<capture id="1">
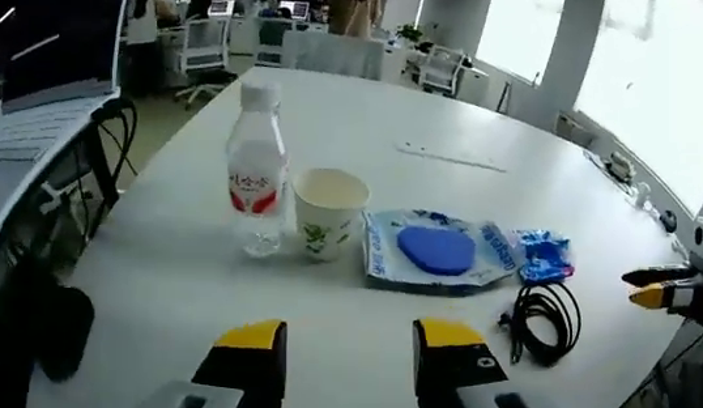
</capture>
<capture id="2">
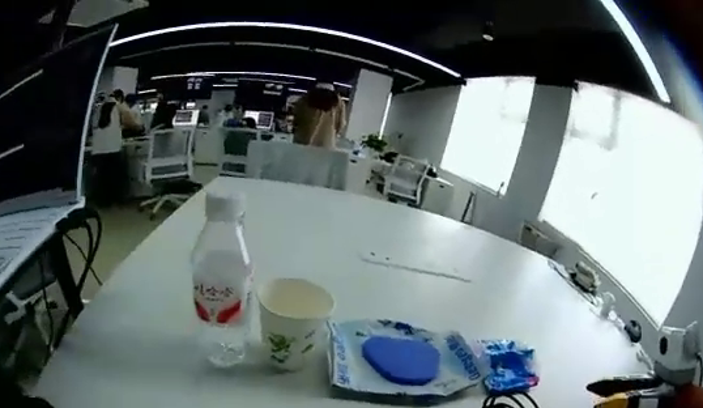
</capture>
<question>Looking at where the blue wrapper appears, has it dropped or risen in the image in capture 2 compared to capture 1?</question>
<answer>dropped</answer>
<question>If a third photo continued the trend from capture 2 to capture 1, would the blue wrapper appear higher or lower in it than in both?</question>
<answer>higher</answer>
